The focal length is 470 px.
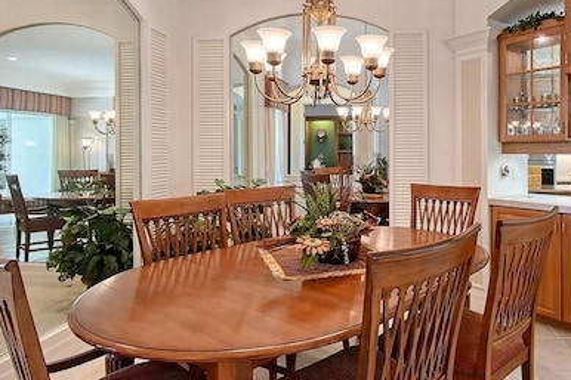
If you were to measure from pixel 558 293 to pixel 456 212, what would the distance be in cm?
99

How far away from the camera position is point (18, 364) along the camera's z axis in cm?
135

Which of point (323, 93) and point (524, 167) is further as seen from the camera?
point (524, 167)

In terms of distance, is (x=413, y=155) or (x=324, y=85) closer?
(x=324, y=85)

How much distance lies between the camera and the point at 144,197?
4044mm

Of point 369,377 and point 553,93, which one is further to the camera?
point 553,93

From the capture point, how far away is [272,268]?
81.3 inches

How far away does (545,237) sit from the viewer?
71.7 inches

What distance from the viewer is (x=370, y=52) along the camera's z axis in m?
2.46

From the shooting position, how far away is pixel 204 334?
1.41m

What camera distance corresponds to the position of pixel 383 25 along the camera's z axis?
12.9ft

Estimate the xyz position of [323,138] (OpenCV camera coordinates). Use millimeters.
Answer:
(846, -1142, 10068)

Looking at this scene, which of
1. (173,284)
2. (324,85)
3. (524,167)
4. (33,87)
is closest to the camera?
(173,284)

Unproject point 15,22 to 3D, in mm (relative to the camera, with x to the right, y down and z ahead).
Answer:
(-1915, -1211, 3509)

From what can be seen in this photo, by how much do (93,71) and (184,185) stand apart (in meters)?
1.91

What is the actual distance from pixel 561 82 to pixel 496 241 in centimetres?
220

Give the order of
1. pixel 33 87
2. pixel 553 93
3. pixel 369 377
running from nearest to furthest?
pixel 369 377
pixel 553 93
pixel 33 87

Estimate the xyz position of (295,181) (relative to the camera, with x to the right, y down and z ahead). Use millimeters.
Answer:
(226, -199, 9555)

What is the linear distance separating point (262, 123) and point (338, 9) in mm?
3744

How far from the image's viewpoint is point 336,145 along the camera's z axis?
10.1 meters

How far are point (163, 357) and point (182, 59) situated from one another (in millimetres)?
3588

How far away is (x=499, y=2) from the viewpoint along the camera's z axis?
3.38 meters

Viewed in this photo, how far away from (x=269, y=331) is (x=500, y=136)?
2964 mm
